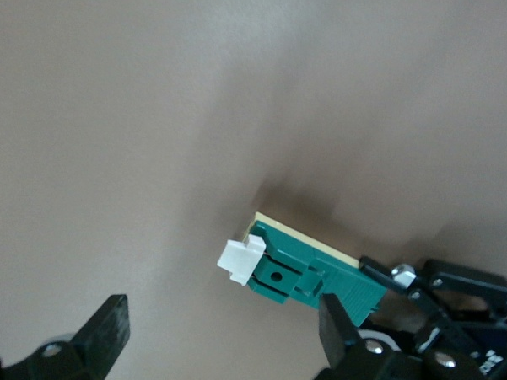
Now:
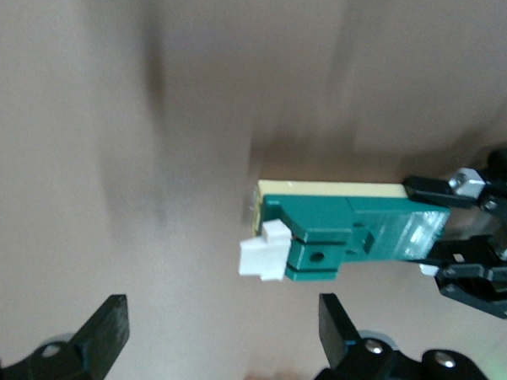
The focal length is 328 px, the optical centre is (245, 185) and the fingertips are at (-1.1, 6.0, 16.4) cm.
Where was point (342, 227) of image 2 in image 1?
[302, 261]
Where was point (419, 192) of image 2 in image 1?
[368, 267]
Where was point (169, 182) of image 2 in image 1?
[195, 185]
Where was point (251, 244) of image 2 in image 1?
[235, 243]
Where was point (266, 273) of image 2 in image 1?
[235, 274]
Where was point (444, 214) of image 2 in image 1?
[381, 292]
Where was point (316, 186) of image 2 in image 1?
[295, 233]
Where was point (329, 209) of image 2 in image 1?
[298, 247]
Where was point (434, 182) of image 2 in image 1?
[382, 267]
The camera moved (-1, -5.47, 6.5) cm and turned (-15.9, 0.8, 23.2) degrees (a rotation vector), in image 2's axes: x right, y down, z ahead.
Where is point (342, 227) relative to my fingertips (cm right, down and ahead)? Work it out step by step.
Same point in image 1: (302, 261)
Lens distortion: small
With the camera's turn undone = (302, 261) rotated by (15.9, -0.8, -23.2) degrees = (303, 144)
Parallax in y = 144 - 227 = -83 px
Pixels from centre = 144 - 185 = -41 px
Depth = (focal length × move down - pixels from centre × move ahead) / parallax = (328 × (-5.47) - (-41) × 6.5) / (-83) = (-1794.16 - (-266.5)) / (-83) = -1527.66 / (-83) = 18.4 cm
Right of the camera = (x - centre x) × depth / focal length = (342 - 245) × 18.4 / 328 = 5.4 cm
Down from the camera = (y - centre y) × depth / focal length = (227 - 185) × 18.4 / 328 = 2.4 cm
Offset = (right, down, depth) - fingertips = (5.4, 2.4, 18.4) - (-1.1, 6.0, 16.4) = (6.5, -3.6, 2.0) cm
Would closing now pinch that exact spot? no
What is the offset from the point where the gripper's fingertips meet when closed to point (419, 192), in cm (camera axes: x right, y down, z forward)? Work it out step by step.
Same point in image 1: (368, 267)
Lens distortion: small
With the camera's turn undone = (368, 267) rotated by (15.9, -0.8, -23.2) degrees = (366, 124)
Parallax in y = 124 - 192 = -68 px
Pixels from centre = 124 - 185 = -61 px
Depth = (focal length × move down - pixels from centre × move ahead) / parallax = (328 × (-5.47) - (-61) × 6.5) / (-68) = (-1794.16 - (-396.5)) / (-68) = -1397.66 / (-68) = 20.6 cm
Right of the camera ≈ 11.1 cm
Down from the camera ≈ 0.4 cm
Offset = (right, down, depth) - fingertips = (11.1, 0.4, 20.6) - (-1.1, 6.0, 16.4) = (12.2, -5.6, 4.2) cm
Would closing now pinch that exact spot? no
